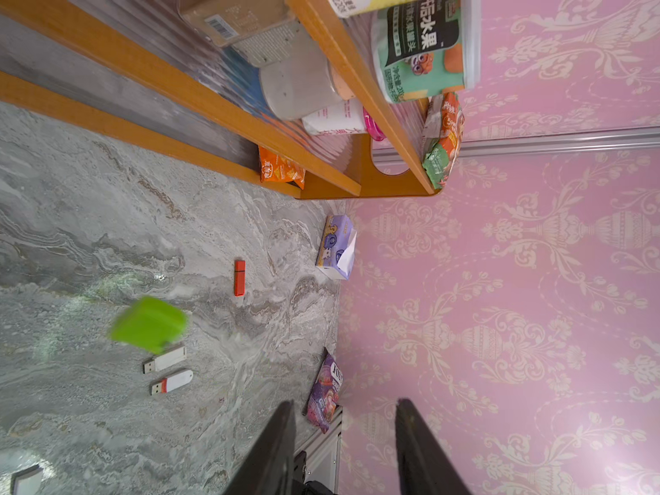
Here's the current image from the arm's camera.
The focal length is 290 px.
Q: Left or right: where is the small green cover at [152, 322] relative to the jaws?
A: left
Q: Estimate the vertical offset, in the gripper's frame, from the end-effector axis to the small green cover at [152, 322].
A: down by 0.145 meters
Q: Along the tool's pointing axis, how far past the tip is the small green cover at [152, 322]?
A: 0.217 meters
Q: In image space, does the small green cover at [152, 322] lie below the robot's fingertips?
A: no
